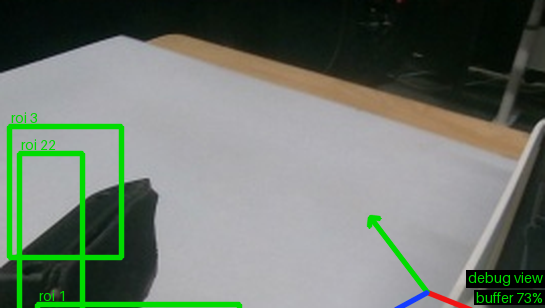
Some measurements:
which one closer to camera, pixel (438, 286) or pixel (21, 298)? pixel (21, 298)
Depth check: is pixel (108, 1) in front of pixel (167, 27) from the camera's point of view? yes
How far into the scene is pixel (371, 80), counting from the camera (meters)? 1.92
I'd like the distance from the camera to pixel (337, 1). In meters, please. 1.49
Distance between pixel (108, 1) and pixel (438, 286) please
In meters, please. 1.40
